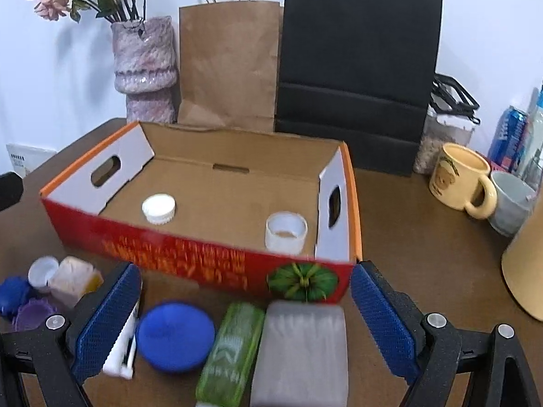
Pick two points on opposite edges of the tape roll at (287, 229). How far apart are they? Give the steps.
True size ≈ 4.5 cm
Opposite edges: (265, 230), (306, 235)
Size in pixels = sqrt((306 - 265)^2 + (235 - 230)^2) = 41 px
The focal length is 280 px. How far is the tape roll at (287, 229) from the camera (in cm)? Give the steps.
Depth = focal length * true size / size in pixels = 280 * 4.5 / 41 = 30.7 cm
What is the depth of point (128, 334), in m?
0.189
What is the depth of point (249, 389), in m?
0.170
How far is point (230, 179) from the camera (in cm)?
41.4
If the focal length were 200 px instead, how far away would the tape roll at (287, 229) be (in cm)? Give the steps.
Depth = focal length * true size / size in pixels = 200 * 4.5 / 41 = 22.0 cm
